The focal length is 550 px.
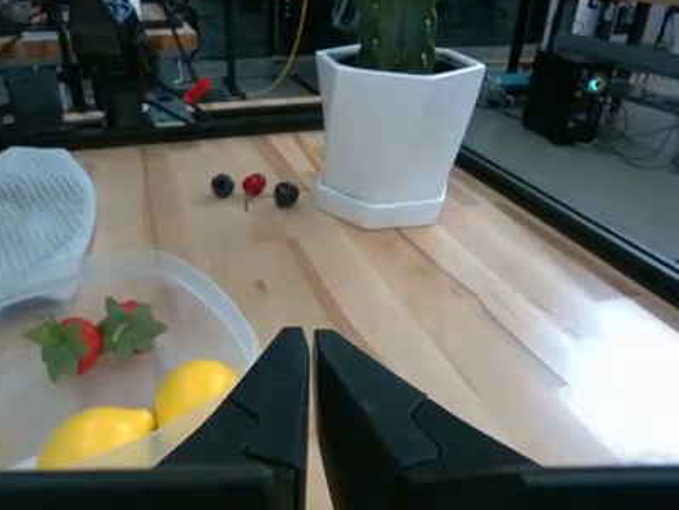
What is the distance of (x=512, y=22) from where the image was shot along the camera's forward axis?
420.8 cm

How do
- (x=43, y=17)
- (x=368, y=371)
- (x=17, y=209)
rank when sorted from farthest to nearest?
(x=43, y=17)
(x=17, y=209)
(x=368, y=371)

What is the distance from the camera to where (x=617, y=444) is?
0.29 meters

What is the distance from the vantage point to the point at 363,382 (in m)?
0.08

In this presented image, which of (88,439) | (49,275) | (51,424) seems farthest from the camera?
(49,275)

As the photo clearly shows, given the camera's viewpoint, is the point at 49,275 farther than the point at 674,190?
No

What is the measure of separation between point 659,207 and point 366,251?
8.300 ft

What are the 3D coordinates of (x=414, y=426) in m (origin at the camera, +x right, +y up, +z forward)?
(0.009, -0.021, 0.069)

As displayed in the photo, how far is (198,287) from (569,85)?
10.689 feet

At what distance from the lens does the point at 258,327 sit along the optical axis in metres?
0.36

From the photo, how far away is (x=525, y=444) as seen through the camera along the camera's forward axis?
0.946 feet

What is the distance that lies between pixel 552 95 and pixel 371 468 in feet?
11.63

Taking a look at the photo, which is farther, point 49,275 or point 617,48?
point 617,48

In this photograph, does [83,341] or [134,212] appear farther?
[134,212]

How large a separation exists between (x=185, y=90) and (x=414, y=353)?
1.806 ft

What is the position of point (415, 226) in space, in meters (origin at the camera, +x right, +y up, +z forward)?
(0.063, 0.025, 0.485)

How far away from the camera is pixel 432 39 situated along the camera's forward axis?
0.45m

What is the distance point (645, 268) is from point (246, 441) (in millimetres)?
428

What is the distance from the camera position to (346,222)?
48.7cm

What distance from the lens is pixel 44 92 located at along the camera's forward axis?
41.2 cm

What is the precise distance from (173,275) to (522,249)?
0.28m

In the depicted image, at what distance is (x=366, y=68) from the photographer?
1.498ft

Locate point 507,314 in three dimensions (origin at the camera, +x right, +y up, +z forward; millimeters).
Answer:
(110, -40, 384)
